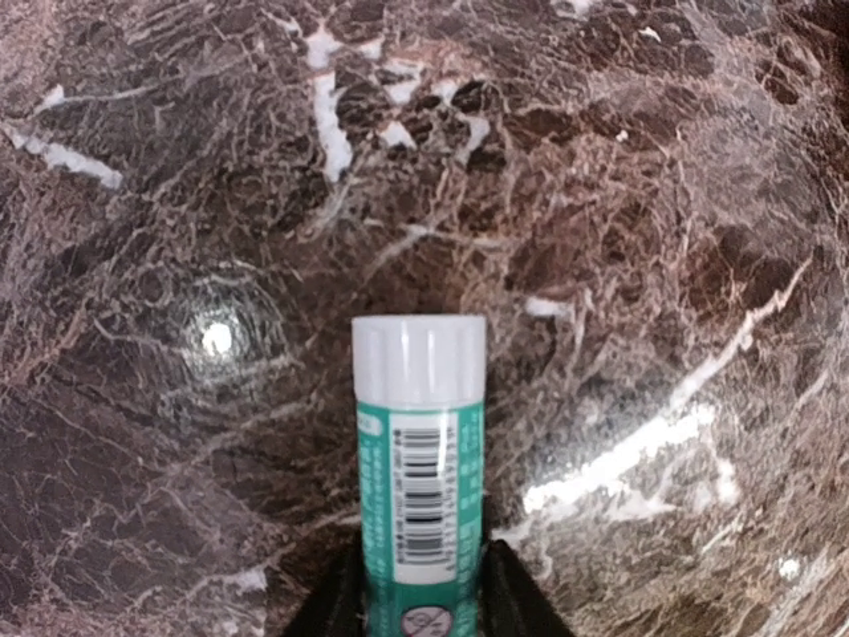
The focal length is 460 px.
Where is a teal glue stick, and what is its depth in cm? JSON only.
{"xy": [419, 365], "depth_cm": 7.3}
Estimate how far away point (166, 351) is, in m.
0.092
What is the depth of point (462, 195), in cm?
9.3
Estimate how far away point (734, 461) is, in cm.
9.7
